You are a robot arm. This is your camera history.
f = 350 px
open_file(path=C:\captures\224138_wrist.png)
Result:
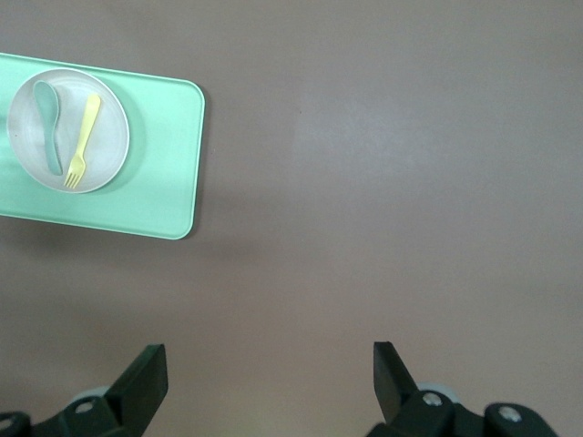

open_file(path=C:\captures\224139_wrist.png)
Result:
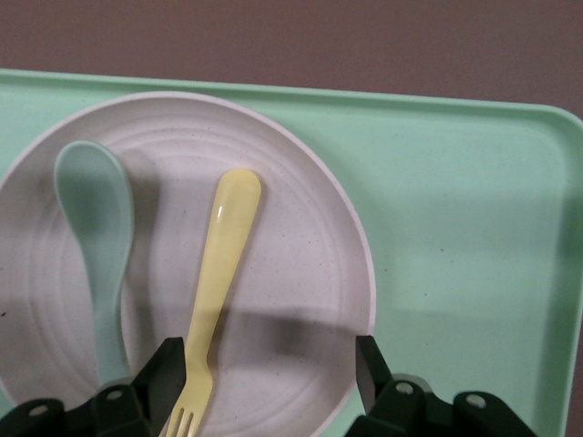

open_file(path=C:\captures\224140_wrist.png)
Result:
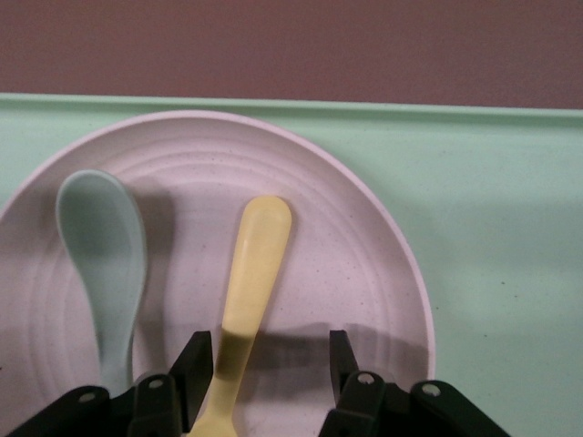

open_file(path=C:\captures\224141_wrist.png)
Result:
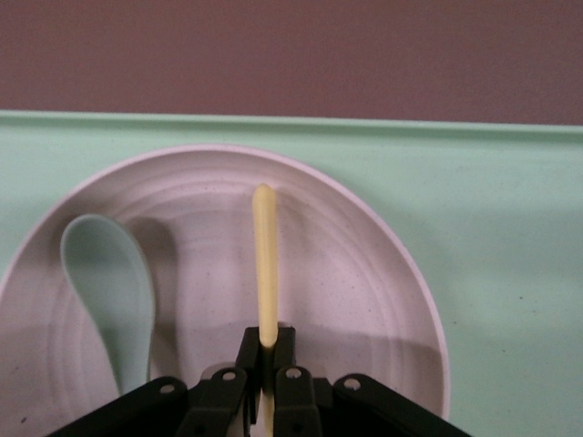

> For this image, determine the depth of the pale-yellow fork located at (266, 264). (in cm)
Around 15.4 centimeters
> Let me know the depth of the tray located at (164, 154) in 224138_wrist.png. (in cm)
Around 59.2 centimeters
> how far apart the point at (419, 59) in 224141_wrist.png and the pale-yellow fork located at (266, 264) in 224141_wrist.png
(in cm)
Around 12.0 centimeters
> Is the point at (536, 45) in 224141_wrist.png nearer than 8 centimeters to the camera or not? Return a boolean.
False
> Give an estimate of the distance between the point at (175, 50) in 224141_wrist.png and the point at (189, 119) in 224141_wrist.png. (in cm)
Around 3.8 centimeters
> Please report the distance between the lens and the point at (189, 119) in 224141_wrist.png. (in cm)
Around 16.9 centimeters
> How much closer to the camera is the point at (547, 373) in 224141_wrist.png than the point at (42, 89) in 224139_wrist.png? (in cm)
2.7 centimeters
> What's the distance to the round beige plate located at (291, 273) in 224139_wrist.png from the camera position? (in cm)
Around 19.3 centimeters
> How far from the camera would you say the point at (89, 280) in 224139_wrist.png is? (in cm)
Around 17.8 centimeters
